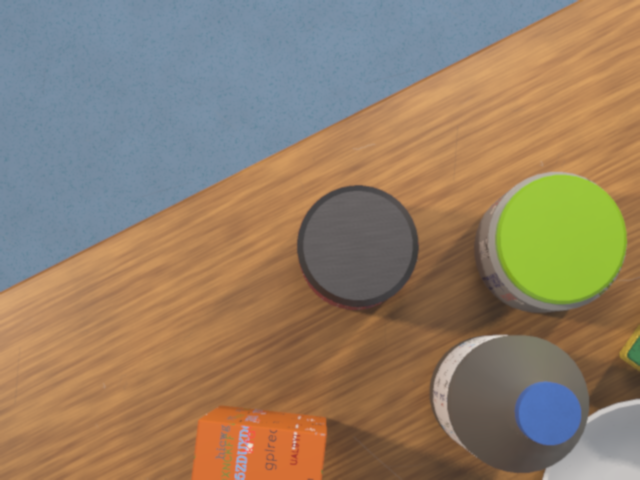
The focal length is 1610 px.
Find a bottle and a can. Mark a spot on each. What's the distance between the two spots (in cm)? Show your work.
Bottle: pixel (510, 401), depth ≈ 81.4 cm
Can: pixel (357, 247), depth ≈ 97.1 cm
Difference across the image ≈ 10.7 cm
Depth difference = 97.1 - 81.4 = 15.7 cm
Straight-line distance = sqrt(difference across the image^2 + depth difference^2) = sqrt(10.7^2 + 15.7^2) = 19.0 cm
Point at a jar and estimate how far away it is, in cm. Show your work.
Location: (551, 243)
Edge pixels: (536, 175), (563, 309)
Span in pixels = sqrt((563 - 536)^2 + (309 - 175)^2) = 137 px
Real span ≈ 8.3 cm
Distance = focal length * real span / span in pixels = 1610 * 8.3 / 137 = 97.5 cm
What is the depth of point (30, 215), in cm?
193.1
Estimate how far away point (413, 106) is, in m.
1.09
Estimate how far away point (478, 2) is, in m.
1.95
